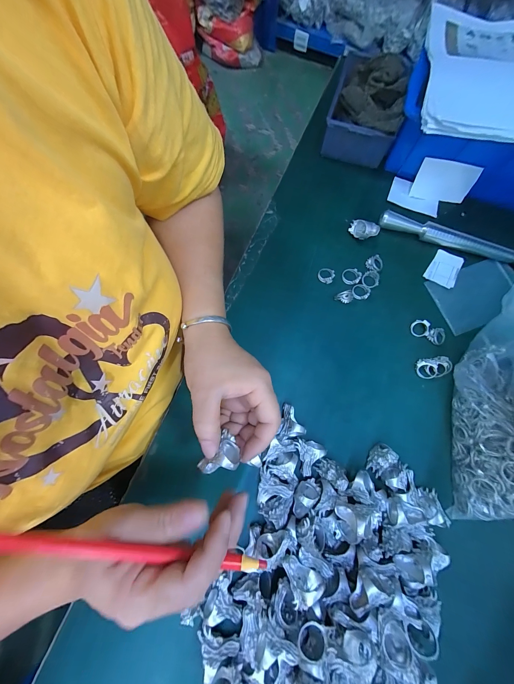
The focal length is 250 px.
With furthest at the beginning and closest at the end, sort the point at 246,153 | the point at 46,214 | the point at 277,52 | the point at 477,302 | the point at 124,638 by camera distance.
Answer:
the point at 277,52 > the point at 246,153 > the point at 477,302 > the point at 124,638 > the point at 46,214

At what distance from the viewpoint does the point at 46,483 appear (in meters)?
0.171

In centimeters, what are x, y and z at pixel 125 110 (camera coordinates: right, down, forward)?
(-7.1, -12.6, 13.5)

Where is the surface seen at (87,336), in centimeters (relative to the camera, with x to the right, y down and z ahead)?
(-11.2, -0.4, 16.4)

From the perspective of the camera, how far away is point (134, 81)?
132mm

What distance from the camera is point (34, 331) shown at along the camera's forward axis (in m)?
0.141

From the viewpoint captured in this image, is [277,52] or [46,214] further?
[277,52]

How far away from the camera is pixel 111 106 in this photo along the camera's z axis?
12.8 cm

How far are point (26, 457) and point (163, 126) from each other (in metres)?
0.226

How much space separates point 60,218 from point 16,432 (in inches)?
4.92

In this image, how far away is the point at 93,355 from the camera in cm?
17.7

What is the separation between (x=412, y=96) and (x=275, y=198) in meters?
0.193

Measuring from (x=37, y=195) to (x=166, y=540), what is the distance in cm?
20.7

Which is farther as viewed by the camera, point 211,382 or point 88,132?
point 211,382

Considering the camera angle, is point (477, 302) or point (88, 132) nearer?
point (88, 132)

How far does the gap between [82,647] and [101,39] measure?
45.7 centimetres

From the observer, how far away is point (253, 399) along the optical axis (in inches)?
8.18

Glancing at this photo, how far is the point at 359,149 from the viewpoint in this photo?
0.353m

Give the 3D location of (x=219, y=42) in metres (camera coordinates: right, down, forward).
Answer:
(-0.228, -1.810, 1.507)

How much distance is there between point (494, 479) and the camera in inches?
9.55

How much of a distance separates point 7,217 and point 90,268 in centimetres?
3.7

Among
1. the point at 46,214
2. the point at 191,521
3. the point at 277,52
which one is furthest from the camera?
the point at 277,52

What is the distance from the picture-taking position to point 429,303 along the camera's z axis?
32.5 centimetres
